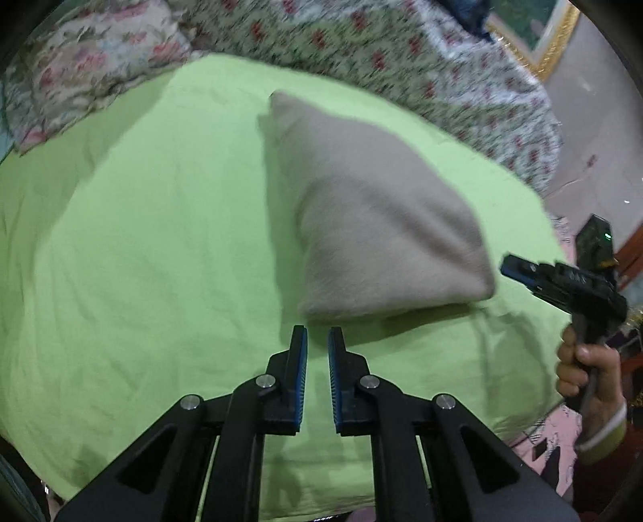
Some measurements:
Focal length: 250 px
Operator: Depth of the spot at pixel <237, 363> from the viewer, in cm?
Robot: 14.2cm
Operator: Find the beige folded cloth. Give the pixel, then the depth in cm. Answer 'unknown' if you can't see it.
Robot: <373, 209>, 17.5cm
Operator: At which pixel can you see a lime-green sheet, and how far away, in cm? Answer 'unknown' if you can't see it.
Robot: <140, 240>, 15.9cm
